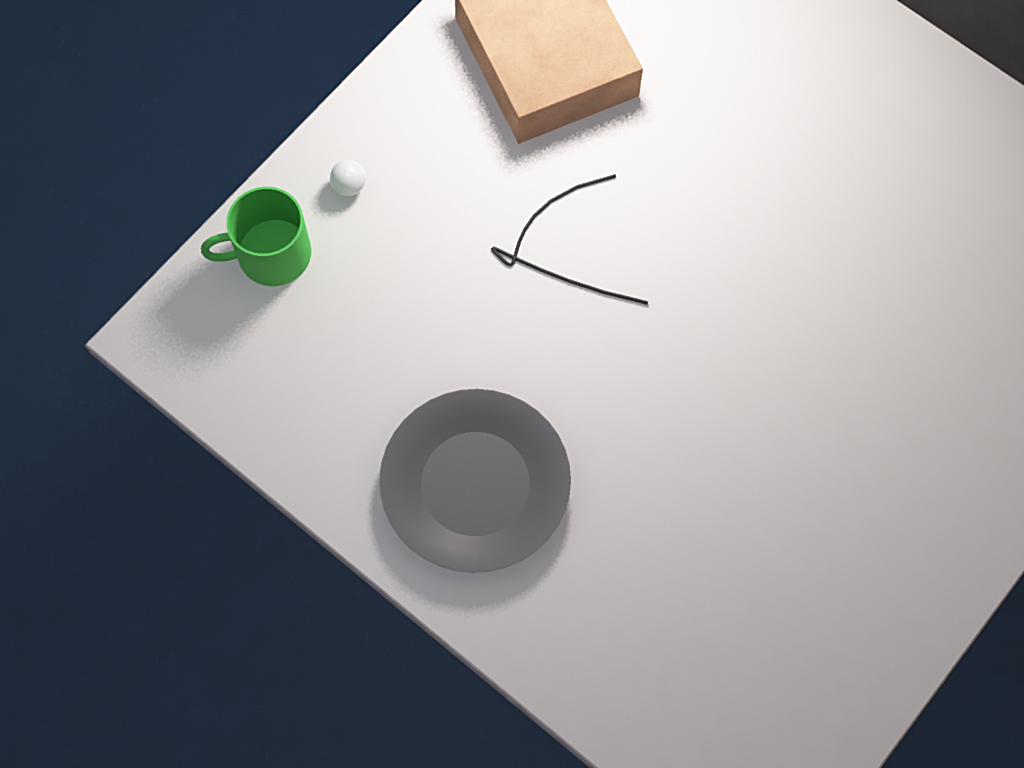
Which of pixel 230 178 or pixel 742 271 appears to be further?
pixel 230 178

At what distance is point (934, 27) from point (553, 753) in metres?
1.16

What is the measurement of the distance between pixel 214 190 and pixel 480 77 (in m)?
0.85

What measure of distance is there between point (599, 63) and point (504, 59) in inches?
4.45

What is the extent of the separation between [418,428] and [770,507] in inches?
15.93

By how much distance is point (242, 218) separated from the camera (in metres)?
1.94

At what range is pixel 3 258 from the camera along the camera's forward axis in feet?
8.96

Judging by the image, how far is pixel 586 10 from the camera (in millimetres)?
2012

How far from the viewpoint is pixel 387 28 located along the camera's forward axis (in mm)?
2880

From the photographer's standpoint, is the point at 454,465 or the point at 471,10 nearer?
the point at 454,465

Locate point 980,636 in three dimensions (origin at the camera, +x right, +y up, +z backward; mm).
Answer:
(708, -381, -2525)

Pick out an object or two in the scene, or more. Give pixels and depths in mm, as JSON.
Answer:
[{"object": "mug", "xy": [265, 237], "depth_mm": 1977}]

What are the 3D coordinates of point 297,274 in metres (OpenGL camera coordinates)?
(-0.251, 0.128, -1.956)

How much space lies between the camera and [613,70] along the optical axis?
1984 mm

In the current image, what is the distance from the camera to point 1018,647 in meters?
2.52

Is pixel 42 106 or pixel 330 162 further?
pixel 42 106

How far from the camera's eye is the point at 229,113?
282.3 centimetres

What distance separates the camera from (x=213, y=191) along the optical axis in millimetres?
2773
